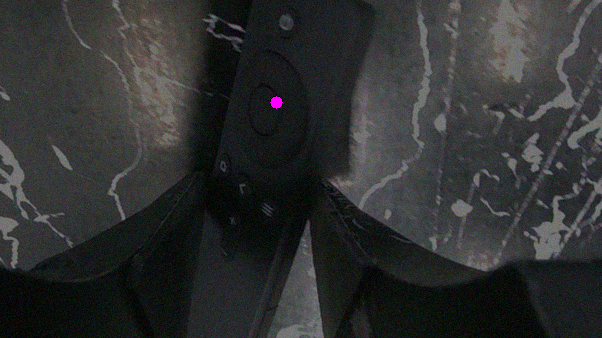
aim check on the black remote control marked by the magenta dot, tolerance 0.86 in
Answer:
Nope
